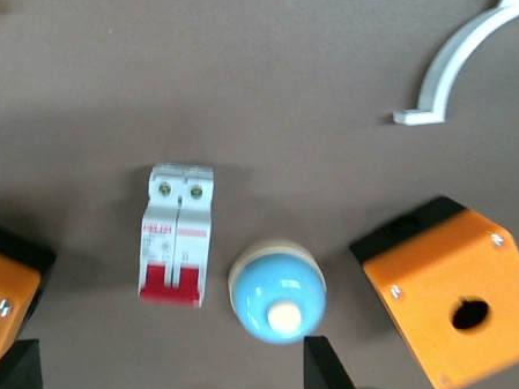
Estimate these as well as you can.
### Tap the circuit breaker on its left side, camera view. Does the circuit breaker end up farther or closer, relative to the blue dome button at (279, 291)?
closer

### If this photo is mirrored horizontally, which side of the blue dome button at (279, 291) will the circuit breaker be on, left or right?
right

